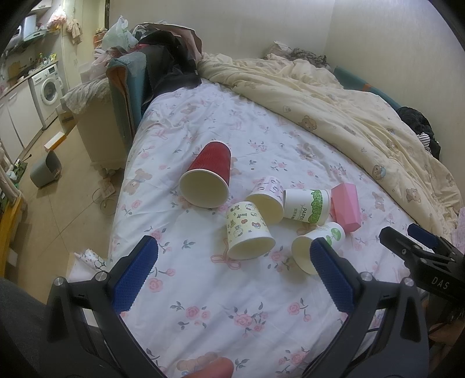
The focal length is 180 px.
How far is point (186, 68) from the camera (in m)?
0.897
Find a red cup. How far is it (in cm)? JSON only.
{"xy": [204, 184], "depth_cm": 28.6}
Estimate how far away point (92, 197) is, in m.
0.804
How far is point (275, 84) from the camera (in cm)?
64.1
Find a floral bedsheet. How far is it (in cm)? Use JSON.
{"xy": [202, 305], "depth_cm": 19.9}
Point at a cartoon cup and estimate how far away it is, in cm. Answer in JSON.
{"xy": [250, 239], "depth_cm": 22.1}
